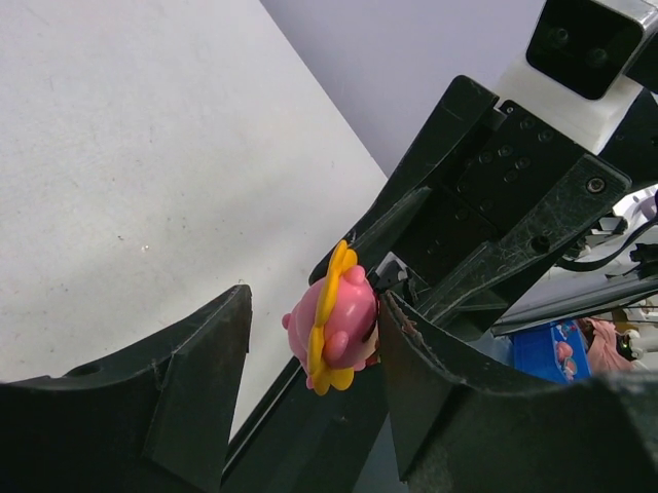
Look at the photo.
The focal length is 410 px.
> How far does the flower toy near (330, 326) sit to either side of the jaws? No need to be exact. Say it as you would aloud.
Right by six millimetres.
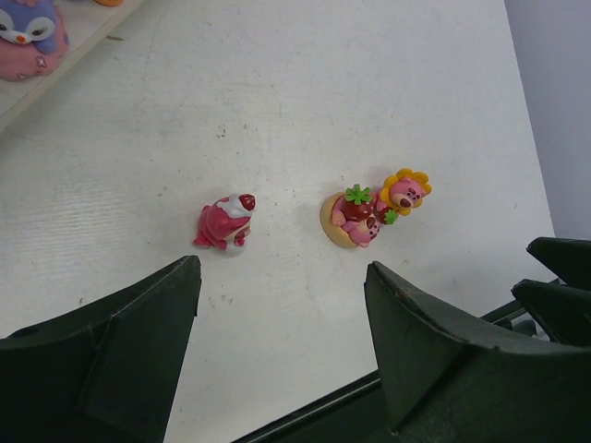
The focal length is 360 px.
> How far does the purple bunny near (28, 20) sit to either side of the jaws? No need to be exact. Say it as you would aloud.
Left by one hundred nineteen millimetres.
